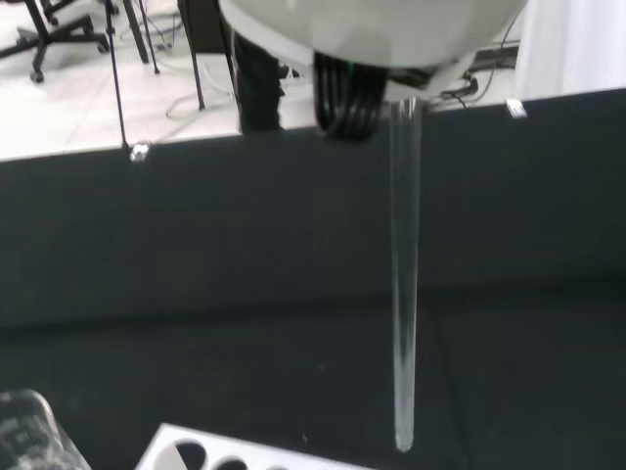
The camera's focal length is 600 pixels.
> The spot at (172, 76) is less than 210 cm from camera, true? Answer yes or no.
No
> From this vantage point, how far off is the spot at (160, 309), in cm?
57.1
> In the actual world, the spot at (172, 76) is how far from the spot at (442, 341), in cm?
261.1
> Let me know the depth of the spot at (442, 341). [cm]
50.4
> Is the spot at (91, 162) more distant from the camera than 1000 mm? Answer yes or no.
No
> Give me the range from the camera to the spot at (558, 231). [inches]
23.4
